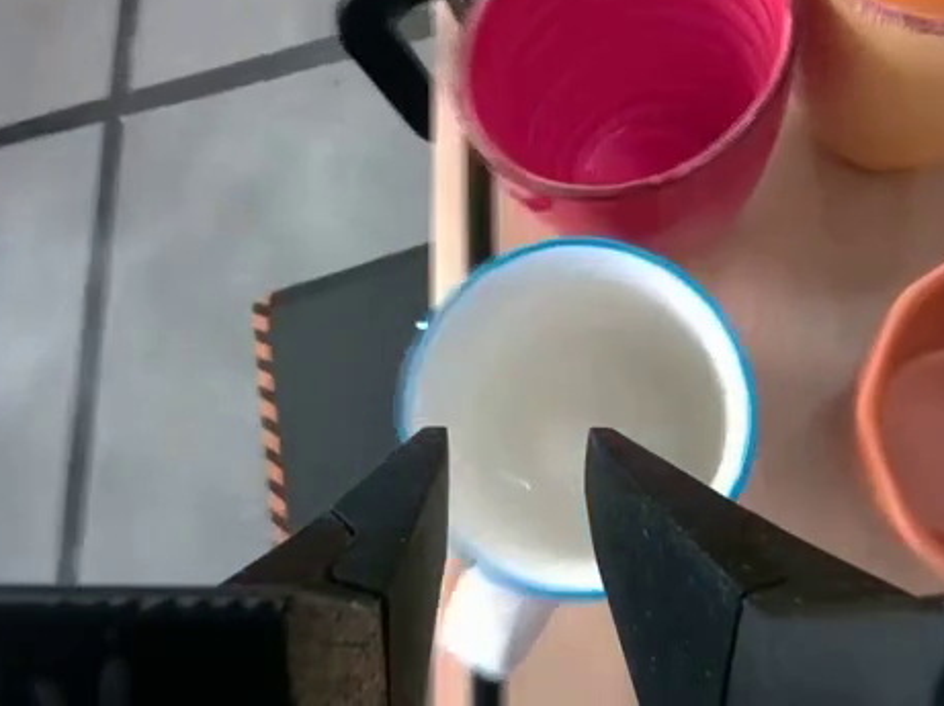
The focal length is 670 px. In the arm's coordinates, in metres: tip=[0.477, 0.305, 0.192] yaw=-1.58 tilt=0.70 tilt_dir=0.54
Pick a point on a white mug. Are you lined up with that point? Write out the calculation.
White mug: at (576, 340)
Spot straight below the gripper: (658, 482)
Gap right in the image ≈ -0.001 m
Gap up in the image ≈ 0.029 m
Image right, in the arm's axes = (cos(yaw), sin(yaw)) = (cos(-1.58), sin(-1.58)) = (-0.009, -1.000)
Image up, in the arm's axes = (-sin(yaw), cos(yaw)) = (1.000, -0.009)
Move = gap right × image right + gap up × image up = -0.001 × (-0.009, -1.000) + 0.029 × (1.000, -0.009) = (0.029, 0.001) m
New position = tip + move = (0.477, 0.305) + (0.029, 0.001) = (0.506, 0.306) m
Length of the move = √(0.029² + 0.001²) = 0.029 m
Lined up (within 0.02 m)? 0.029 ≥ 0.02, so no
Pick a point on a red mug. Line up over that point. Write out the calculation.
Red mug: at (627, 62)
Spot straight below the gripper: (658, 482)
Gap right in the image ≈ 0.007 m (measured in the arm's xy plane; from this camera angle, the point appears left of the landing spot)
Gap up in the image ≈ 0.132 m
Image right, in the arm's axes = (cos(yaw), sin(yaw)) = (cos(-1.58), sin(-1.58)) = (-0.009, -1.000)
Image up, in the arm's axes = (-sin(yaw), cos(yaw)) = (1.000, -0.009)
Move = gap right × image right + gap up × image up = 0.007 × (-0.009, -1.000) + 0.132 × (1.000, -0.009) = (0.132, -0.008) m
New position = tip + move = (0.477, 0.305) + (0.132, -0.008) = (0.609, 0.297) m
Length of the move = √(0.132² + (-0.008)²) = 0.132 m
Lined up before moving (within 0.02 m)? 0.132 ≥ 0.02, so no
